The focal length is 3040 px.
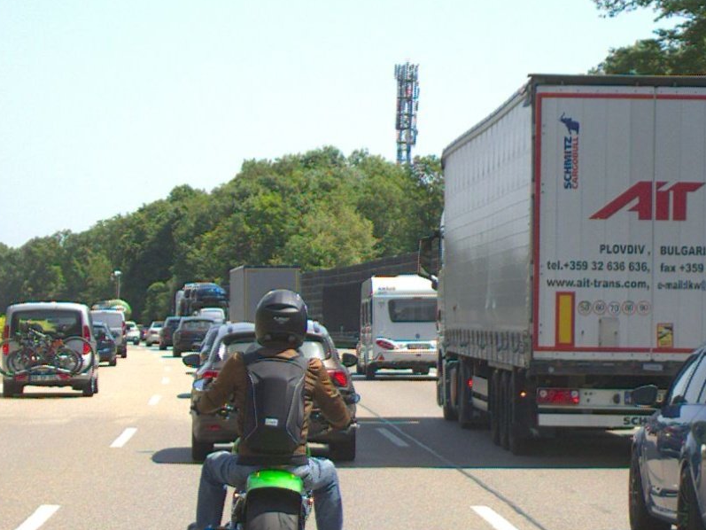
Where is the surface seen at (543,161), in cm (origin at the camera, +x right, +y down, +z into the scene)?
(209, -113, 3338)

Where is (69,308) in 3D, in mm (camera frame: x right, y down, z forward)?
(-5410, 841, 57993)

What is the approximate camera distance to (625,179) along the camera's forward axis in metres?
31.0

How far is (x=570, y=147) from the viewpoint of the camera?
31.1 metres

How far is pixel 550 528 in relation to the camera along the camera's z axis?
72.7ft

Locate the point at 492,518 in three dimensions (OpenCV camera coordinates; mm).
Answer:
(1071, 1931, 23242)

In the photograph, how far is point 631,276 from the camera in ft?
102

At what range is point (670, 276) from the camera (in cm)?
3101

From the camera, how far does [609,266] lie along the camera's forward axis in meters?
31.0

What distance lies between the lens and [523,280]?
3604 cm

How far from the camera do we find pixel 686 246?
3104 cm

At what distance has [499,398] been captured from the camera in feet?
136
